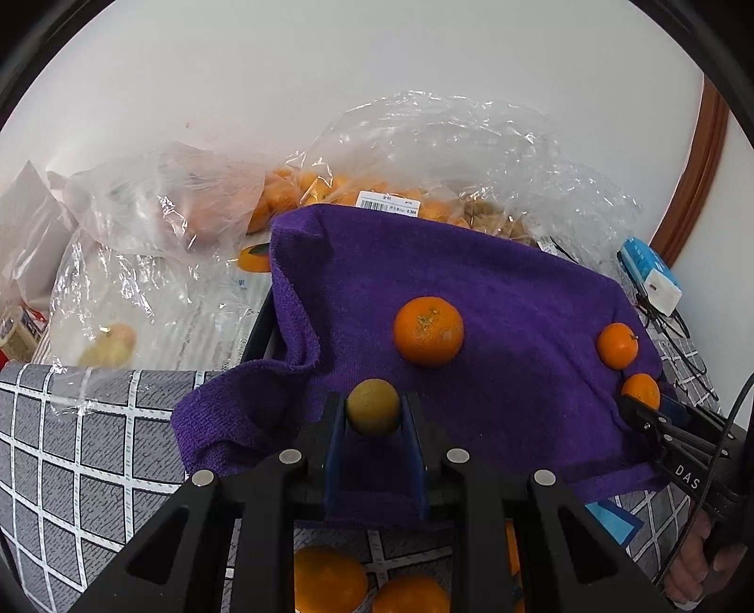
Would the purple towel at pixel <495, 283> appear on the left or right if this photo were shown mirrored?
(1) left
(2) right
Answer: 1
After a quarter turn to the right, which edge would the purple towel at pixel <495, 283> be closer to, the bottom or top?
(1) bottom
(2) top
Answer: 1
